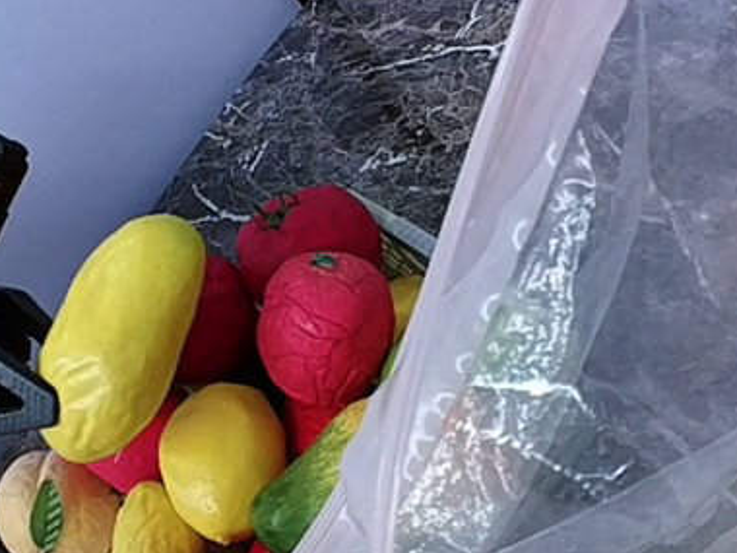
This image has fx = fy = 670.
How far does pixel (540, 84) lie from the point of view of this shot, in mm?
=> 96 millimetres.
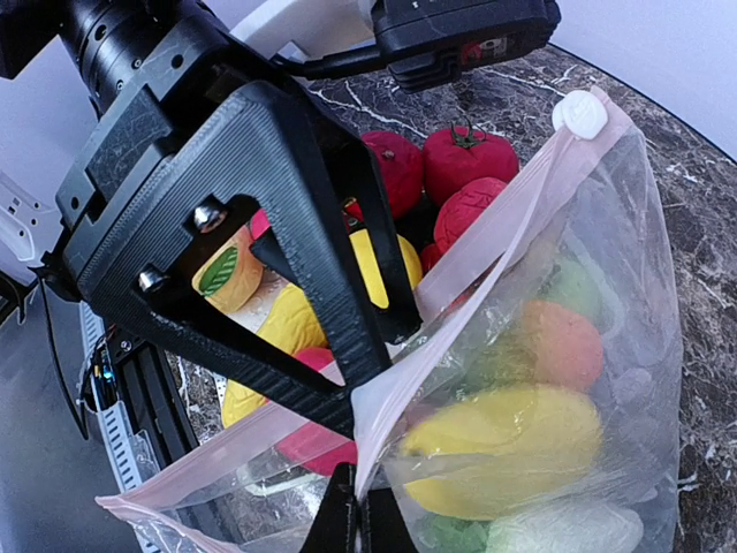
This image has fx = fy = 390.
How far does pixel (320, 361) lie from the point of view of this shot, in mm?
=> 209 millimetres.
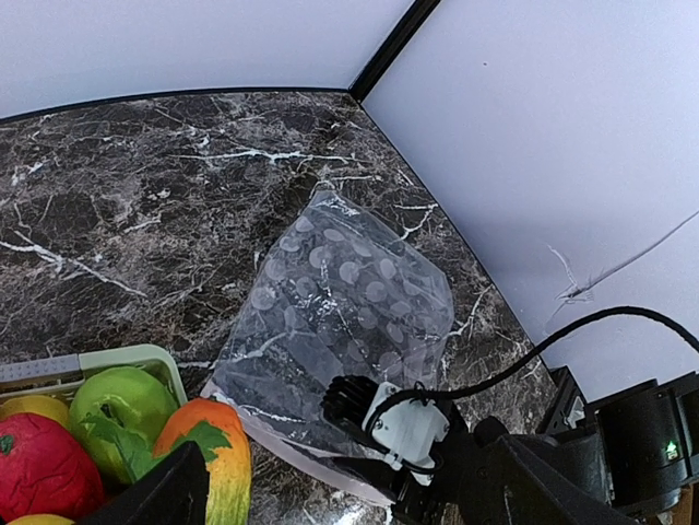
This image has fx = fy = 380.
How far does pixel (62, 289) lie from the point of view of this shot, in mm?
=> 275 millimetres.
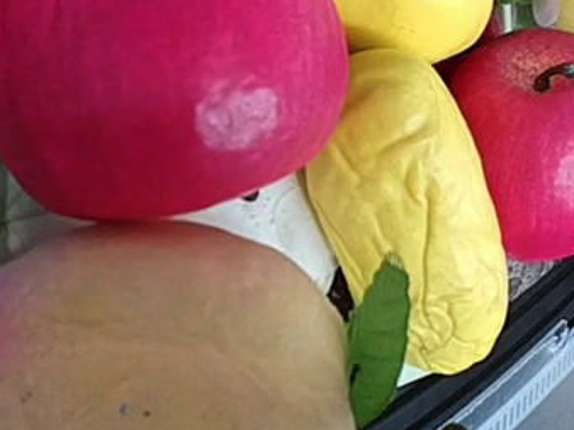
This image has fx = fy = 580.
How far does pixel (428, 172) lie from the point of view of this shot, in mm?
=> 138 millimetres.
